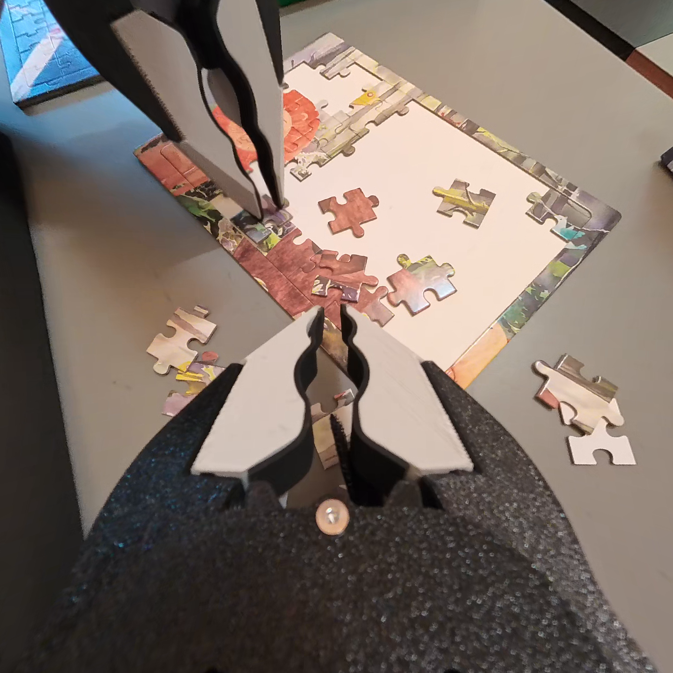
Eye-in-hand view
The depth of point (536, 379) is 16 centimetres.
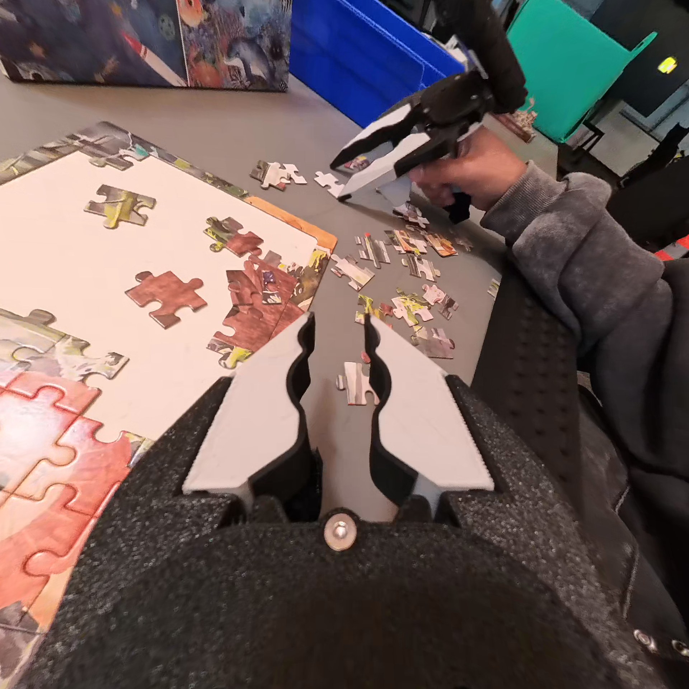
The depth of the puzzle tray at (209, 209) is 24 centimetres.
